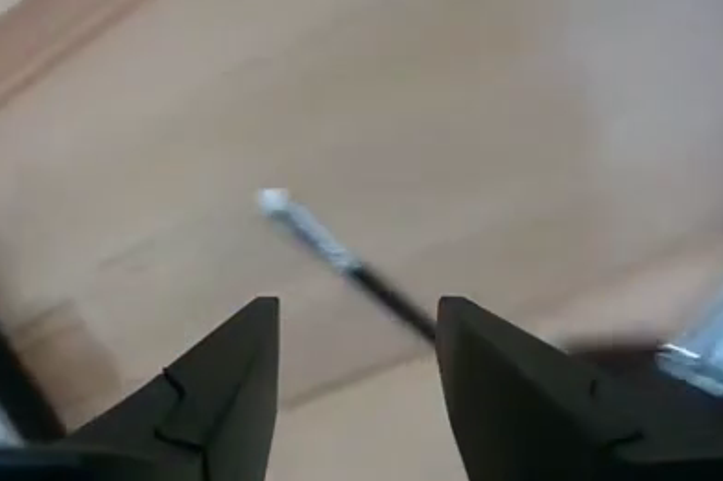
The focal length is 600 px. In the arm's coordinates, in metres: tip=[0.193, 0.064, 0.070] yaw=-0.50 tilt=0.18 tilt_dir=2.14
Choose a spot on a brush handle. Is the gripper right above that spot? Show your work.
Brush handle: at (349, 262)
Spot straight below the gripper: (383, 204)
Gap right in the picture ≈ -0.010 m
Gap up in the picture ≈ -0.021 m
Picture right, in the arm's axes = (cos(yaw), sin(yaw)) = (cos(-0.50), sin(-0.50)) = (0.878, -0.479)
Picture up, in the arm's axes = (-sin(yaw), cos(yaw)) = (0.479, 0.878)
Move = gap right · picture right + gap up · picture up = -0.010 · (0.878, -0.479) + (-0.021) · (0.479, 0.878) = (-0.019, -0.014) m
Goal = tip + move = (0.193, 0.064) + (-0.019, -0.014) = (0.174, 0.050) m
Distance to move = √((-0.019)² + (-0.014)²) = 0.024 m
Lined up (within 0.02 m)? 0.024 ≥ 0.02, so no
